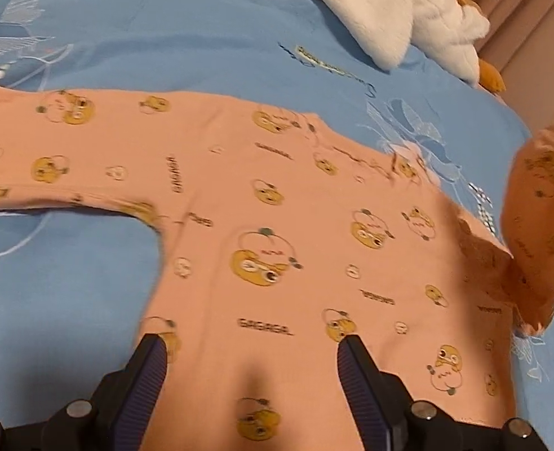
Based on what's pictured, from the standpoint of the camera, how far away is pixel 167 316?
6.77 inches

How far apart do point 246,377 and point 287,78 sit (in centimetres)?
35.2

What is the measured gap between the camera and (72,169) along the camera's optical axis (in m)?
0.200

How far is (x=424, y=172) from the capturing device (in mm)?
425

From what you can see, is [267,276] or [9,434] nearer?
[9,434]

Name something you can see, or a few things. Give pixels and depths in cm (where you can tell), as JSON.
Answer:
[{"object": "raised sleeve", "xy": [543, 223]}, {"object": "peach long-sleeved shirt", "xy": [271, 252], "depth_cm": 23.4}, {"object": "blue bedsheet", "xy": [154, 26]}]

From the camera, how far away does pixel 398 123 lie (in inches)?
18.97

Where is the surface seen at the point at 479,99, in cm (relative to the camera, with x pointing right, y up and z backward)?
(47.3, 30.1, -67.2)

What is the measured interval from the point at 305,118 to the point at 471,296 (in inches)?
9.99

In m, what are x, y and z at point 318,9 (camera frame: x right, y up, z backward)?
(0.077, 0.375, -0.515)

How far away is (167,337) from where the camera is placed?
0.166m

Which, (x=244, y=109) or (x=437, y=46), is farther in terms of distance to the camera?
(x=437, y=46)

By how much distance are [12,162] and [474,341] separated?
0.411 m

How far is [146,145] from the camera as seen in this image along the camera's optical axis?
0.240m

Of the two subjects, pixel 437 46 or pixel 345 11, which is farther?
pixel 437 46

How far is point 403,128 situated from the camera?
18.84 inches

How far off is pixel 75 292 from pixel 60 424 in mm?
122

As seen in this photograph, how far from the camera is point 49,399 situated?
124mm
